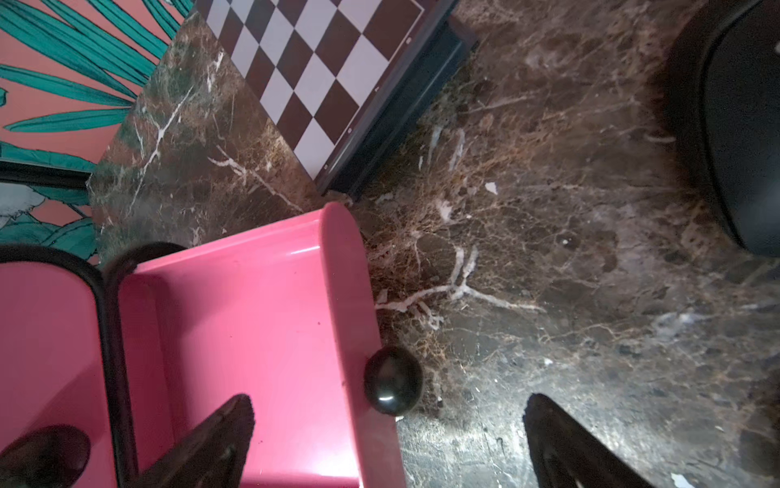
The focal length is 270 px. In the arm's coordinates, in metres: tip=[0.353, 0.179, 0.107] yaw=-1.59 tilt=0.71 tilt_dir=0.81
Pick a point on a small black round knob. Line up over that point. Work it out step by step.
Small black round knob: pixel (396, 395)
Going straight down, the gripper lands at: (466, 335)
Offset right in the image ≈ -0.015 m
Offset up in the image ≈ -0.013 m
Image right, in the arm's axes = (cos(yaw), sin(yaw)) = (cos(-1.59), sin(-1.59)) = (-0.019, -1.000)
Image up, in the arm's axes = (-sin(yaw), cos(yaw)) = (1.000, -0.019)
Move = offset right · image right + offset up · image up = -0.015 · (-0.019, -1.000) + (-0.013) · (1.000, -0.019) = (-0.013, 0.015) m
New position = tip + move = (0.353, 0.179) + (-0.013, 0.015) = (0.340, 0.194) m
Distance to move = √((-0.013)² + 0.015²) = 0.01985 m
Lined up to begin with (within 0.02 m)? 0.01985 < 0.02, so yes
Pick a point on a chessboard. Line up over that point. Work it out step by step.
Chessboard: pixel (315, 53)
Going straight down, the gripper lands at: (466, 335)
Offset right in the image ≈ -0.087 m
Offset up in the image ≈ 0.171 m
Image right, in the arm's axes = (cos(yaw), sin(yaw)) = (cos(-1.59), sin(-1.59)) = (-0.019, -1.000)
Image up, in the arm's axes = (-sin(yaw), cos(yaw)) = (1.000, -0.019)
Move = offset right · image right + offset up · image up = -0.087 · (-0.019, -1.000) + 0.171 · (1.000, -0.019) = (0.173, 0.084) m
New position = tip + move = (0.353, 0.179) + (0.173, 0.084) = (0.526, 0.263) m
Distance to move = √(0.173² + 0.084²) = 0.192 m
Lined up to begin with (within 0.02 m)? 0.192 ≥ 0.02, so no
